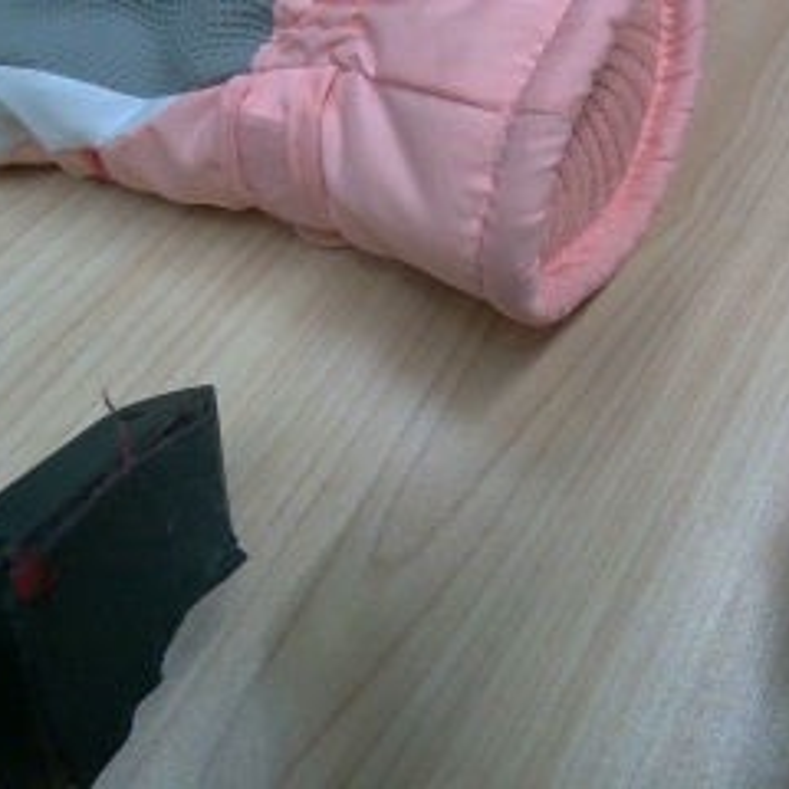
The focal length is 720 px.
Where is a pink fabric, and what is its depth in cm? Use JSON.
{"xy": [452, 129], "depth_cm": 10.1}
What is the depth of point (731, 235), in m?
0.138
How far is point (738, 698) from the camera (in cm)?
9.5
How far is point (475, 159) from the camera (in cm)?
10.0
